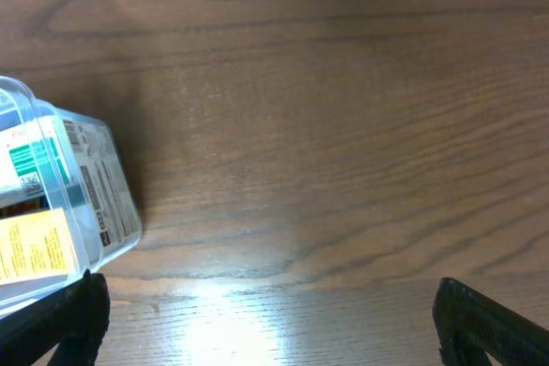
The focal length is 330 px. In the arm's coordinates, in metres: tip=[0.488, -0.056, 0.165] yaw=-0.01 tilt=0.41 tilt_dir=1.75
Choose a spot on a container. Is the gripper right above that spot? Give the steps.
Container: pixel (33, 151)
Going straight down, the gripper lands at: (289, 220)
Error right in the picture ~ -0.144 m
Error up in the picture ~ 0.050 m
Picture right, in the arm's axes = (cos(yaw), sin(yaw)) = (cos(-0.01), sin(-0.01)) = (1.000, -0.010)
Picture up, in the arm's axes = (-sin(yaw), cos(yaw)) = (0.010, 1.000)
Move = error right * picture right + error up * picture up = -0.144 * (1.000, -0.010) + 0.050 * (0.010, 1.000) = (-0.143, 0.051) m
Goal = tip + move = (0.488, -0.056) + (-0.143, 0.051) = (0.345, -0.005) m
Distance to move = sqrt((-0.143)**2 + 0.051**2) = 0.152 m
Lined up (within 0.02 m)? 0.152 >= 0.02, so no
